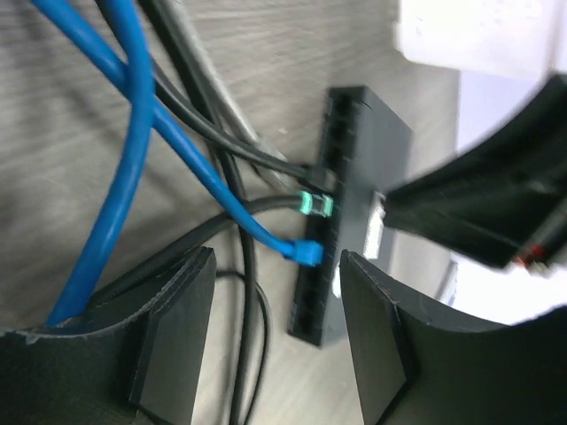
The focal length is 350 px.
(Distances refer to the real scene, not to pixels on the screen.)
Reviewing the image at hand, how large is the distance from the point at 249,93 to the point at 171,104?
53 millimetres

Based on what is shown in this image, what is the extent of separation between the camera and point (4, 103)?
0.090 m

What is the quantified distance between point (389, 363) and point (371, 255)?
169 mm

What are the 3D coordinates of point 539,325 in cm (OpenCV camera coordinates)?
(2.9, 1.3, 3.9)

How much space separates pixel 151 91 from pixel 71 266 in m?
0.061

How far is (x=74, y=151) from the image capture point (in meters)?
0.106

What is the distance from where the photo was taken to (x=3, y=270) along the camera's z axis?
9.6cm

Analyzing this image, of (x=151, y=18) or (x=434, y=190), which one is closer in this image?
(x=151, y=18)

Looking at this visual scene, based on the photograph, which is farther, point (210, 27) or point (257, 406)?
point (257, 406)

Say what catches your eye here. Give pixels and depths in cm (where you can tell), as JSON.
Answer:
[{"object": "green band", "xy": [306, 203]}, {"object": "blue plug", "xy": [307, 252], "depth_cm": 18.8}]

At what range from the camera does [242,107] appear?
6.29 inches

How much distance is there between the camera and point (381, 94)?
0.281m

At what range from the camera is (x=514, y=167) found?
0.183 meters

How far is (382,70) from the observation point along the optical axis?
276mm

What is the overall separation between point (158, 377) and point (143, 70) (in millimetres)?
79

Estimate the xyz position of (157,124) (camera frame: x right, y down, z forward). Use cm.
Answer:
(-3.8, -2.7, 10.5)

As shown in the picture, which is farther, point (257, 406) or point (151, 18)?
point (257, 406)

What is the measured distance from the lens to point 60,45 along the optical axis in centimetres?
9.8
